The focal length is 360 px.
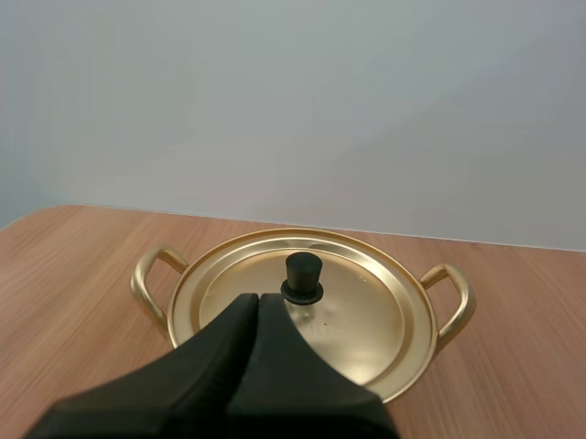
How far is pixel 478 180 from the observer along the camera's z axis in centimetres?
39.9

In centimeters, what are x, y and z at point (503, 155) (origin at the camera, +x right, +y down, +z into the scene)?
(22.0, -6.8, 38.2)

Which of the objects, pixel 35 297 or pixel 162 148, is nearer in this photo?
pixel 35 297

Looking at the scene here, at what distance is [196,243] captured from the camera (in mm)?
395

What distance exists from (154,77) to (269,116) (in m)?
0.123

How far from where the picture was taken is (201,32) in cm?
33.5

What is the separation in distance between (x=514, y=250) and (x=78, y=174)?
53.6 cm

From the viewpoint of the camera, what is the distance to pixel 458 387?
0.845 feet

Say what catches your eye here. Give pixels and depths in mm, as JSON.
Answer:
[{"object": "lid", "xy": [366, 310], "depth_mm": 227}, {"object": "black knob", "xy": [303, 277], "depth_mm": 214}, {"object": "loop handles", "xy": [464, 304], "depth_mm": 206}]

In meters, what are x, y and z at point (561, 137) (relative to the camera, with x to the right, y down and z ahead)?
(0.273, -0.084, 0.366)

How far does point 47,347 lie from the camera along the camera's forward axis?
0.870 feet

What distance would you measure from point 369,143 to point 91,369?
1.055ft

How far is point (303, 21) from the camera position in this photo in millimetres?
324

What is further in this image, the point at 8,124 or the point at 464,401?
the point at 8,124

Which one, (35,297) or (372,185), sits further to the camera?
(372,185)

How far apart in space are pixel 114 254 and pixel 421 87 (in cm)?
35.5

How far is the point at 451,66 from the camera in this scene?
1.106 ft

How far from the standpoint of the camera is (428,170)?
1.301 ft
